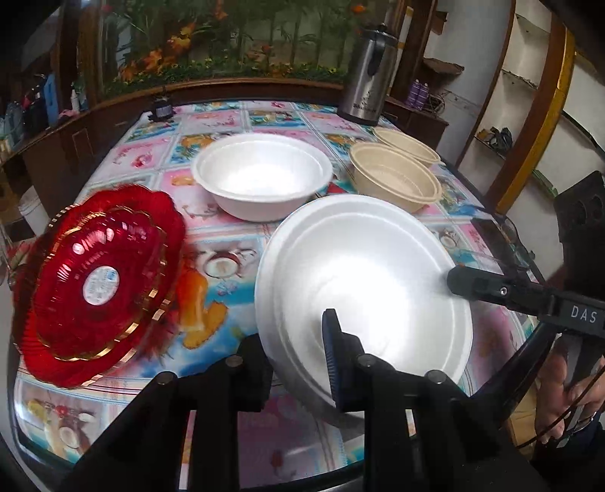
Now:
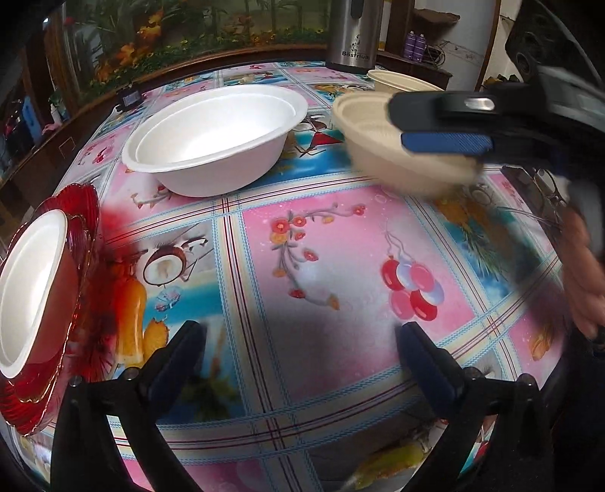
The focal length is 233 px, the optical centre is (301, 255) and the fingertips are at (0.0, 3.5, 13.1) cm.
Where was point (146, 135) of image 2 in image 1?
[205, 160]
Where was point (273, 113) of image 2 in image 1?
[305, 167]
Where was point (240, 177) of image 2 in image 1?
[279, 213]
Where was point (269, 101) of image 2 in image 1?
[301, 156]
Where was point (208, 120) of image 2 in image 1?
[251, 159]
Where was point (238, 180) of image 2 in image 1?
[276, 214]
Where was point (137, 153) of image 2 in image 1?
[202, 175]
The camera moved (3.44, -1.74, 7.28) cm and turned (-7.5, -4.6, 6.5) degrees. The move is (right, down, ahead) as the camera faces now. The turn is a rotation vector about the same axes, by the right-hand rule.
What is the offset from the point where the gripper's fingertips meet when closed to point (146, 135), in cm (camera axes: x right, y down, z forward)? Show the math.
In image 1: (205, 160)
Lens distortion: too large to triangulate
Depth ≈ 15.0 cm
Right of the camera ≈ -13.6 cm
Down from the camera ≈ -10.5 cm
Offset = (right, down, depth) − fingertips = (-13.6, -10.5, 15.0) − (0.0, 3.5, 13.1) = (-13.6, -14.0, 1.9) cm
Would closing now pinch that exact spot? no
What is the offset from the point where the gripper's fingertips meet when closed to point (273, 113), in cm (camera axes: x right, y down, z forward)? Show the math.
In image 1: (305, 167)
Lens distortion: significant, but it mostly cancels in the depth
With the camera's turn undone = (305, 167) rotated by (7.5, 4.6, -6.5) degrees = (312, 129)
Shift in x = 312 − 273 = 39 px
Pixels from centre = 312 − 301 = 11 px
Depth = (focal length × move right − pixels from centre × move ahead) ÷ shift = (233 × 3.44 − 11 × 7.28) ÷ 39 = (801.52 − 80.08) ÷ 39 = 721.44 ÷ 39 = 18.5 cm
Right of the camera ≈ -2.6 cm
Down from the camera ≈ -13.1 cm
Offset = (right, down, depth) − fingertips = (-2.6, -13.1, 18.5) − (0.0, 3.5, 13.1) = (-2.6, -16.6, 5.4) cm
Would closing now pinch that exact spot? no
